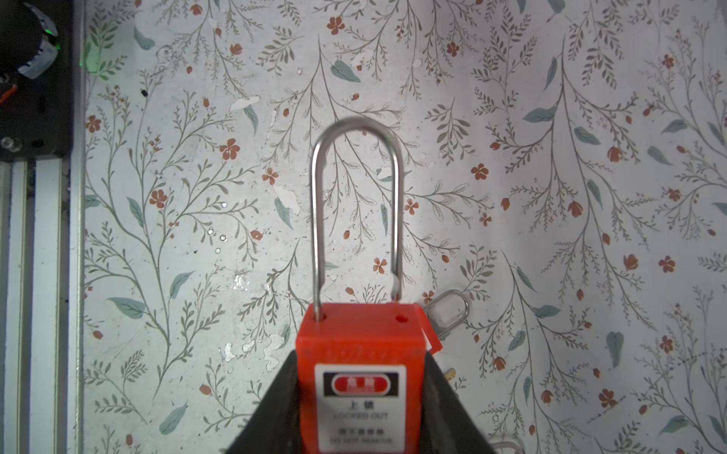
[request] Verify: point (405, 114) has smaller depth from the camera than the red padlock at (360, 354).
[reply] no
